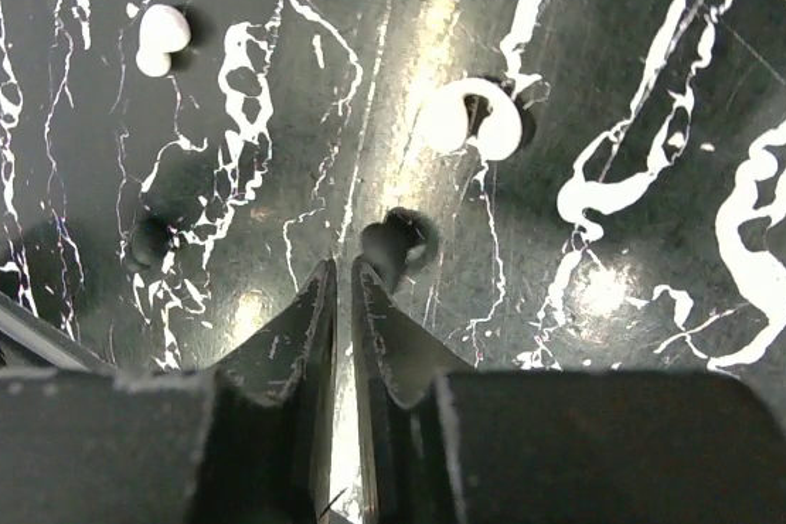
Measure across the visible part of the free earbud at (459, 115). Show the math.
Actual size: about 2.9 cm
Edge pixels: (422, 109), (522, 125)
Size in the image = sqrt((522 - 422)^2 + (125 - 109)^2) = 101 px
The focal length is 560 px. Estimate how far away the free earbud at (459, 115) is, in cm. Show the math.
Distance = focal length * actual size / size in the image = 560 * 2.9 / 101 = 16.1 cm
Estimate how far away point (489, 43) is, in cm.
16.1
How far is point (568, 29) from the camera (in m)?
0.150
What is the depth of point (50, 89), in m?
0.268
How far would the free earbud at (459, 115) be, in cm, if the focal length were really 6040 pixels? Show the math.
Distance = focal length * actual size / size in the image = 6040 * 2.9 / 101 = 173.4 cm
